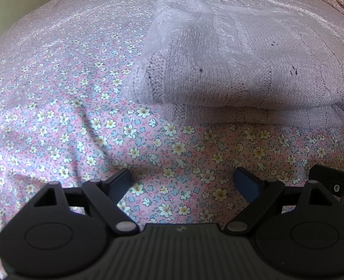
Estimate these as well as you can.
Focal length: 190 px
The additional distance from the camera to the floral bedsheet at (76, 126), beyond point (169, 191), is 23 mm.
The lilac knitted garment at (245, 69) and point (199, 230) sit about 101 mm from each other.
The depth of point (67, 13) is 360 mm.
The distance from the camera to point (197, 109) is 149 mm.
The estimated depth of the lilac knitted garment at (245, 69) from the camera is 113 mm.
